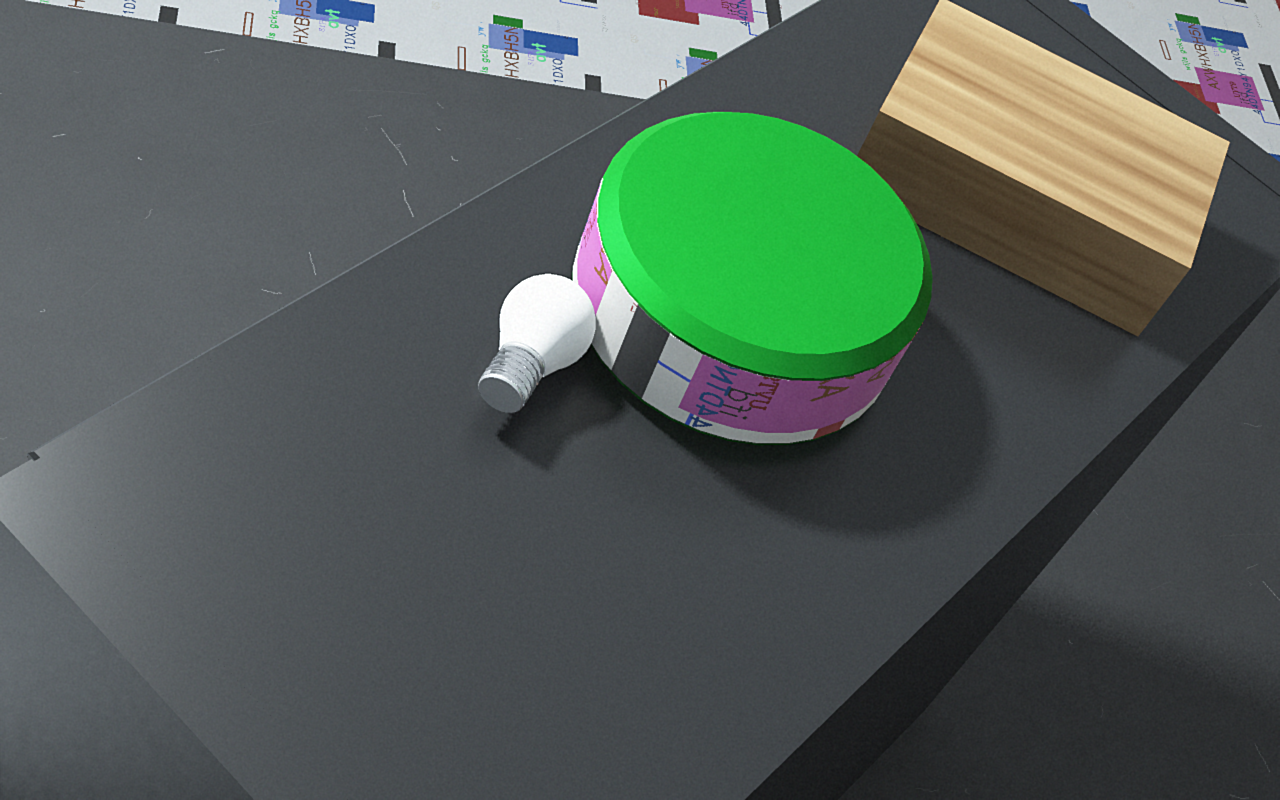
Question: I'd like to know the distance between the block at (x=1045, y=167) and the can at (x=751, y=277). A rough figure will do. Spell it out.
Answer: Eleven centimetres.

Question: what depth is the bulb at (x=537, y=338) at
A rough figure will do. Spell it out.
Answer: Forty centimetres.

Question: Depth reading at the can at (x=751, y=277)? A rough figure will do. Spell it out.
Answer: Forty-one centimetres.

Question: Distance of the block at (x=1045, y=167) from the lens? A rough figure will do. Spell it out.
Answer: Forty-seven centimetres.

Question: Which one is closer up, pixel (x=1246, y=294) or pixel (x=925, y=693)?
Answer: Pixel (x=1246, y=294).

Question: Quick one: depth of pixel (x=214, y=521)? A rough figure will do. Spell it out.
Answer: Thirty-seven centimetres.

